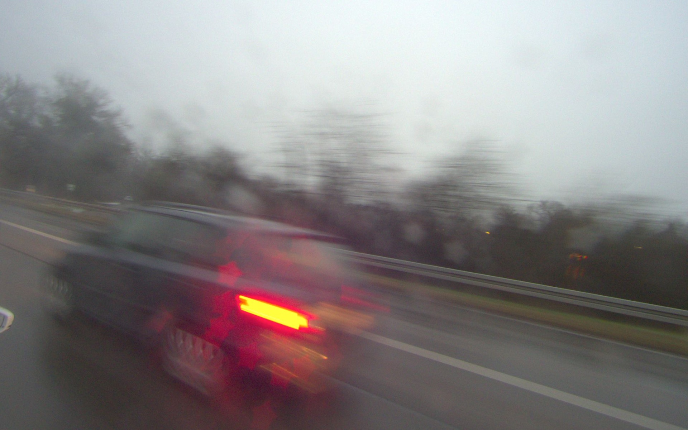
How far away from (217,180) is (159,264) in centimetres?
2283

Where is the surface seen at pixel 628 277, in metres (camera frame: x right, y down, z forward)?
(11.35, 2.02, 14.18)

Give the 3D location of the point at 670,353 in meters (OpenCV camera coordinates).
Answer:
(6.14, 2.35, 6.68)

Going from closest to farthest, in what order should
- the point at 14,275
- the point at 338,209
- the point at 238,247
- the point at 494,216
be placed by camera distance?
the point at 238,247
the point at 14,275
the point at 494,216
the point at 338,209

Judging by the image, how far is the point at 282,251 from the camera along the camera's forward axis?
2607 mm

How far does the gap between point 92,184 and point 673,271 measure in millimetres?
79102

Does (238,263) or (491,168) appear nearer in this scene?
(238,263)

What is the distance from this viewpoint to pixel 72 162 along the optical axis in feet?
168

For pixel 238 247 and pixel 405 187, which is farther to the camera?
pixel 405 187

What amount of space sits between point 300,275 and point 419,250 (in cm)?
1567

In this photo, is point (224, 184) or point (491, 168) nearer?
point (491, 168)

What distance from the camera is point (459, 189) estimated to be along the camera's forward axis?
19.1 meters

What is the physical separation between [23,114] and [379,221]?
172 ft

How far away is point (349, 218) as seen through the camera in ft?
71.5

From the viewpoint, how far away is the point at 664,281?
13.9 metres

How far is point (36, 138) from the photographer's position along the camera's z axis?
156 feet

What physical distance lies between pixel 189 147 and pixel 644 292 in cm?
2956

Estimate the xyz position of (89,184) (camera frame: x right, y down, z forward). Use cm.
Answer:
(-4710, -714, 6504)

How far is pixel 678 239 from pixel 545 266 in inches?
294

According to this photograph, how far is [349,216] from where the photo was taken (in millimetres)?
21820

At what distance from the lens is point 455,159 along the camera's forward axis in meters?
20.9

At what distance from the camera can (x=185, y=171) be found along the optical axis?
94.6 feet

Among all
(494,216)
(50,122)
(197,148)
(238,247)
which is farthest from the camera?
(50,122)
